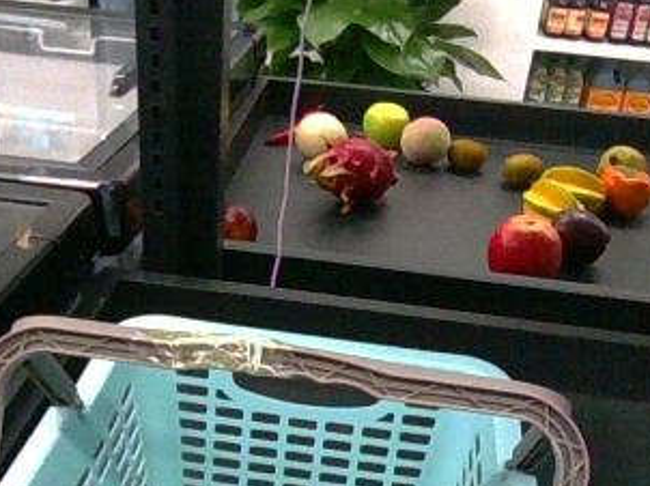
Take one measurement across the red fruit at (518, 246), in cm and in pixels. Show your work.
True span ≈ 9.5 cm
Opposite edges: (489, 246), (562, 246)
Span in the image = 562 − 489 = 73 px
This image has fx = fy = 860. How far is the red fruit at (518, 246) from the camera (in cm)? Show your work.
Distance = focal length × true span / span in the image = 860 × 9.5 / 73 = 111.9 cm
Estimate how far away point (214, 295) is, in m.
0.943
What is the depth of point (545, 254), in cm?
114.0
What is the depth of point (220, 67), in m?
0.870
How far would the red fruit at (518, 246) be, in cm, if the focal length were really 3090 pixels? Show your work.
Distance = focal length × true span / span in the image = 3090 × 9.5 / 73 = 402.1 cm
